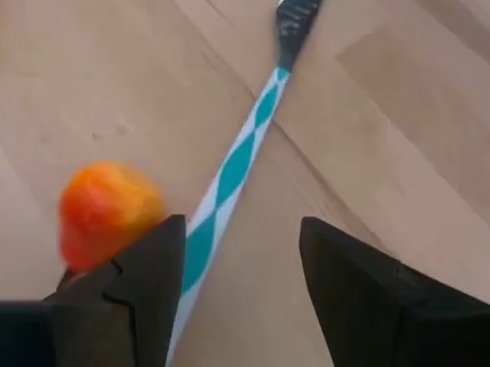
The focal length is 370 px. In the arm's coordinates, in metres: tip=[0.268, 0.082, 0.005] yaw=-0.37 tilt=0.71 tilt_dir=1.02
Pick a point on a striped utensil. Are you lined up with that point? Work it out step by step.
Striped utensil: pixel (235, 170)
Where the gripper would land if lowered vertically: (235, 240)
Offset right in the picture ≈ 0.000 m
Offset up in the picture ≈ 0.027 m
Picture right, in the arm's axes = (cos(yaw), sin(yaw)) = (cos(-0.37), sin(-0.37)) = (0.932, -0.362)
Picture up, in the arm's axes = (-sin(yaw), cos(yaw)) = (0.362, 0.932)
Move = offset right · picture right + offset up · picture up = 0.000 · (0.932, -0.362) + 0.027 · (0.362, 0.932) = (0.010, 0.025) m
Goal = tip + move = (0.268, 0.082) + (0.010, 0.025) = (0.278, 0.107) m
Distance to move = √(0.010² + 0.025²) = 0.027 m
Lined up (within 0.02 m)? 0.027 ≥ 0.02, so no
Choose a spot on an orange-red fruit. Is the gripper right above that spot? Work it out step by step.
Orange-red fruit: pixel (101, 215)
Where the gripper would land if lowered vertically: (235, 240)
Offset right in the picture ≈ -0.044 m
Offset up in the picture ≈ 0.003 m
Picture right, in the arm's axes = (cos(yaw), sin(yaw)) = (cos(-0.37), sin(-0.37)) = (0.932, -0.362)
Picture up, in the arm's axes = (-sin(yaw), cos(yaw)) = (0.362, 0.932)
Move = offset right · picture right + offset up · picture up = -0.044 · (0.932, -0.362) + 0.003 · (0.362, 0.932) = (-0.040, 0.019) m
Goal = tip + move = (0.268, 0.082) + (-0.040, 0.019) = (0.228, 0.101) m
Distance to move = √((-0.040)² + 0.019²) = 0.044 m
Lined up (within 0.02 m)? 0.044 ≥ 0.02, so no
